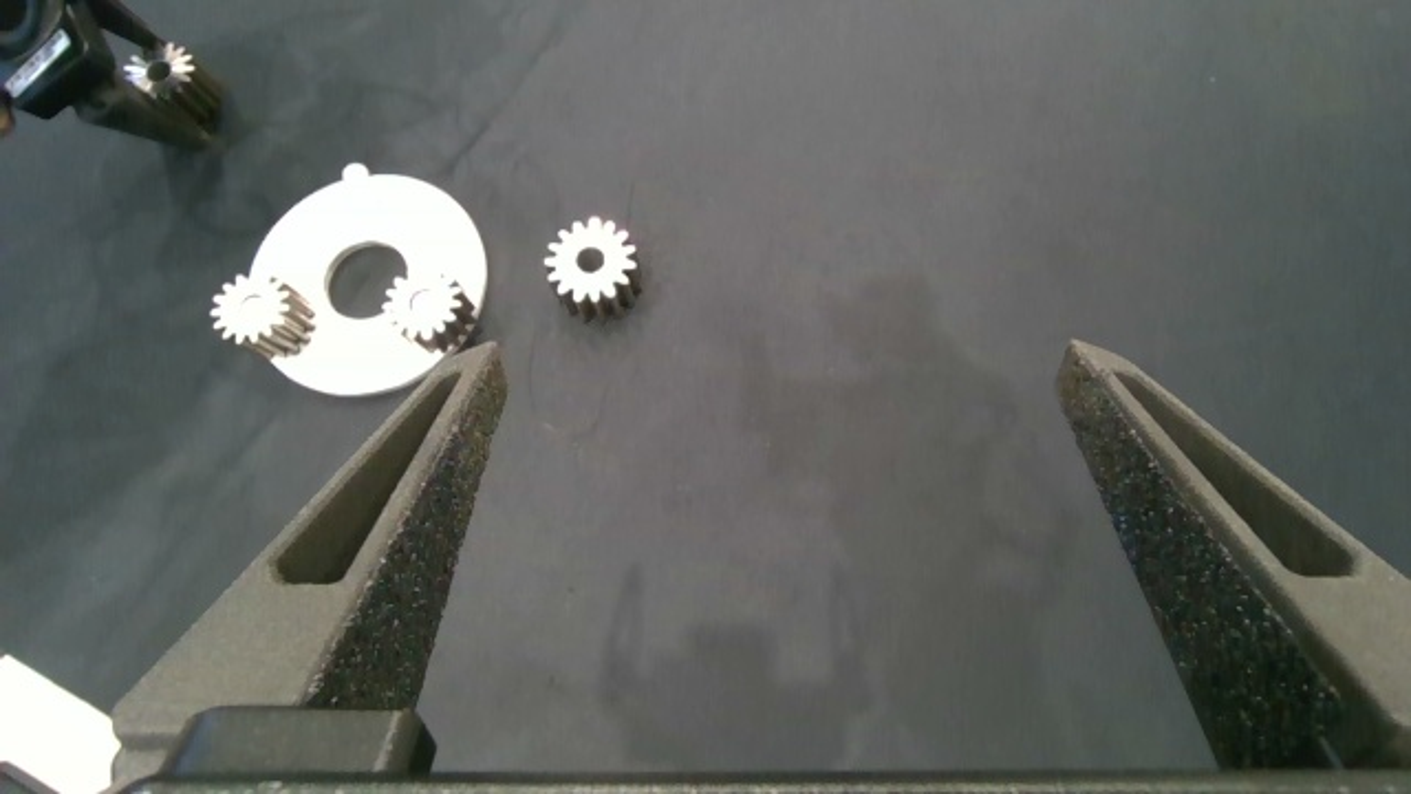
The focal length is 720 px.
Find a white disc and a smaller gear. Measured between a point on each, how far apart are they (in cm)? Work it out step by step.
White disc: pixel (375, 210), depth ≈ 42.3 cm
Smaller gear: pixel (261, 312), depth ≈ 37.6 cm
Difference across the image ≈ 7.6 cm
Depth difference = 42.3 − 37.6 = 4.7 cm
Total distance = √(difference across the image² + depth difference²) = √(7.6² + 4.7²) = 8.9 cm
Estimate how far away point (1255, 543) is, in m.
0.08
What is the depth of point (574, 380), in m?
0.40
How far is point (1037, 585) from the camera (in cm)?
36.9
